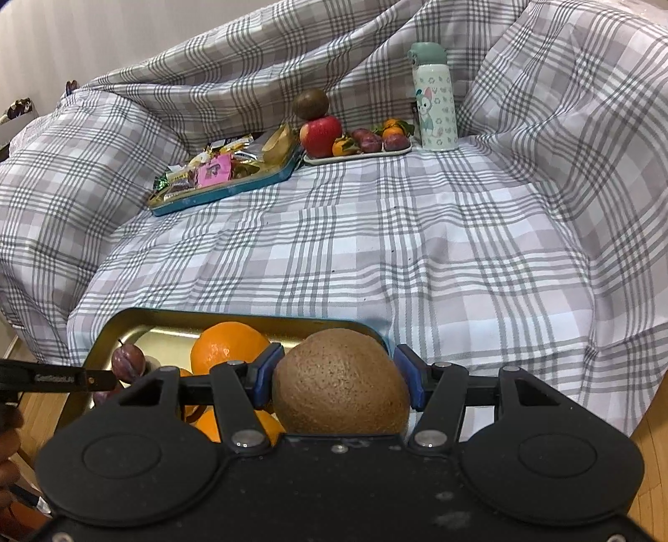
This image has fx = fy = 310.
I'm trying to tell which is farther from the camera, the surface at [381, 364] or the bottle at [434, 100].
bottle at [434, 100]
I'm trying to tell which is farther from the camera, the brown kiwi at [340, 382] or the teal snack tin at [226, 190].
teal snack tin
I'm trying to tell which is farther from the camera, the red apple at [320, 136] or the surface at [519, 263].
red apple at [320, 136]
I'm trying to tell which is farther from the camera, the white plate at [359, 156] or the surface at [580, 185].
white plate at [359, 156]
I'm trying to tell which is farther from the camera, the surface at [585, 241] or the surface at [605, 201].
surface at [585, 241]
I'm trying to tell which is farther from the camera, the surface at [426, 487] or the surface at [187, 136].
surface at [187, 136]
What's the straight distance from the brown kiwi at [340, 382] over to the white plate at [359, 156]? [mm]
452
How distant is the teal snack tin at [226, 190] from the red apple at [320, 136]? [mm]
184
